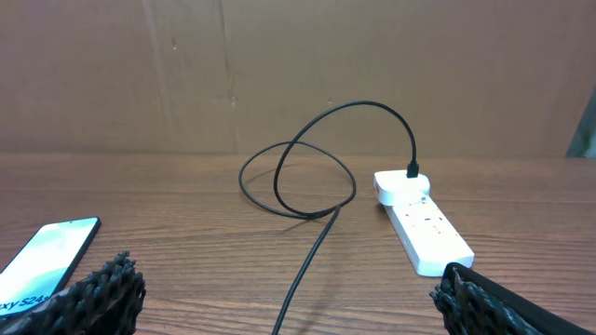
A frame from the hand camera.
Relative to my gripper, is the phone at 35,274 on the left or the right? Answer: Left
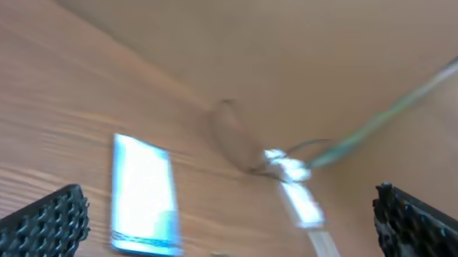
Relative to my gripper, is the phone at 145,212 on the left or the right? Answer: Left
